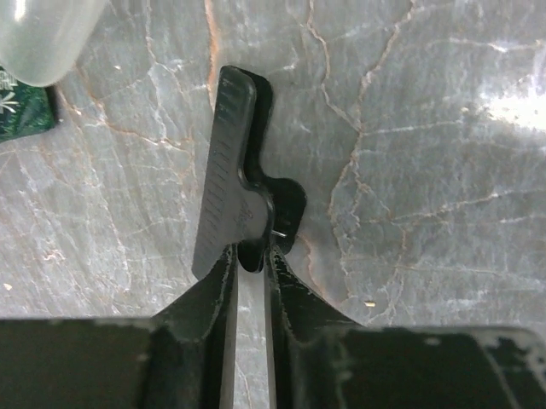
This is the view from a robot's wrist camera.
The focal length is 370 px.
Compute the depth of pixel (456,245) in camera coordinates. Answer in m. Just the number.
0.130
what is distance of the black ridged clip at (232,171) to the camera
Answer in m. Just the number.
0.138
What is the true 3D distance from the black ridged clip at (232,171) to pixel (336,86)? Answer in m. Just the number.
0.047
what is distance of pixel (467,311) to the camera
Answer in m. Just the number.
0.139
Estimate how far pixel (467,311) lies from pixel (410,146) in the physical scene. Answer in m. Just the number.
0.067
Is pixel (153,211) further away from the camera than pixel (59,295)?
no
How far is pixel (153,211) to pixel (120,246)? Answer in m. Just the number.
0.040
